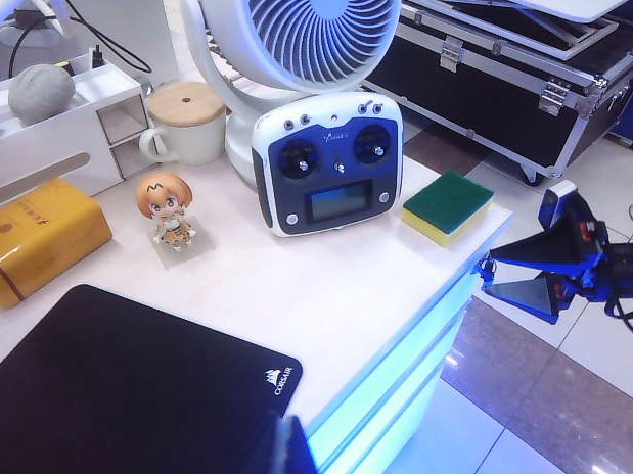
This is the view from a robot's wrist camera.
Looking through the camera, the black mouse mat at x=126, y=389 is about 17.2 inches away.
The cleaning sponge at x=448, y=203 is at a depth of 22.7 inches.
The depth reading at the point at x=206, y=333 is 18.8 inches.
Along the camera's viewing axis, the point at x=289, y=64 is 19.1 inches out.
